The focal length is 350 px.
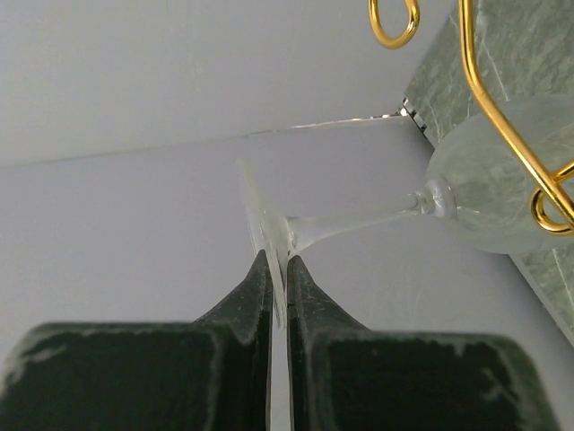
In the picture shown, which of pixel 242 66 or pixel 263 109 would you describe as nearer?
pixel 242 66

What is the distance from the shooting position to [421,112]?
48.3 centimetres

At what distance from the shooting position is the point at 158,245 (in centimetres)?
35.5

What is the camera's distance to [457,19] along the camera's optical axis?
40.4 cm

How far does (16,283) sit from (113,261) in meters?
0.08

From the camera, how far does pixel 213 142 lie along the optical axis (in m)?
0.44

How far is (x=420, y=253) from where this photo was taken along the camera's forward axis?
0.41 m

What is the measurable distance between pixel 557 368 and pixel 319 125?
39.8cm

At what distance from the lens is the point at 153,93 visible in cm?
36.5

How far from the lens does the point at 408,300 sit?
376 mm

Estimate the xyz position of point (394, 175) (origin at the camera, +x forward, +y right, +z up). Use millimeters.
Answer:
(473, 146, 57)

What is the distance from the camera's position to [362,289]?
14.65 inches

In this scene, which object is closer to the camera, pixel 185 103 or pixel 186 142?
pixel 185 103

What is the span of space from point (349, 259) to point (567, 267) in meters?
0.21

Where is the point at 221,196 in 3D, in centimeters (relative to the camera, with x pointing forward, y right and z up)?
(40.2, -7.3, 2.5)

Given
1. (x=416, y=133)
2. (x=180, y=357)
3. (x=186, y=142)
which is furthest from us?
(x=416, y=133)
